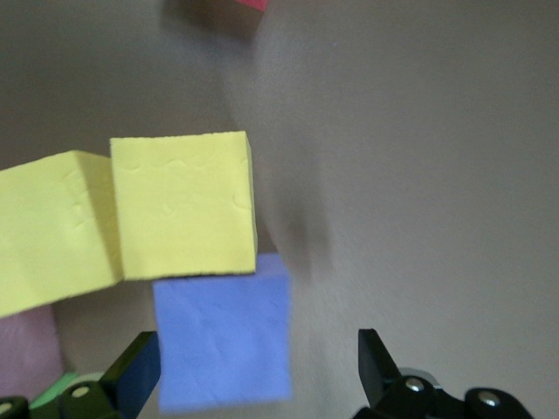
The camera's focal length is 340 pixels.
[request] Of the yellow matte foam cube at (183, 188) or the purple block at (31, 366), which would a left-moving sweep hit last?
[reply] the purple block
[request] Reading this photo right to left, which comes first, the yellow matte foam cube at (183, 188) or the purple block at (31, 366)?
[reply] the yellow matte foam cube
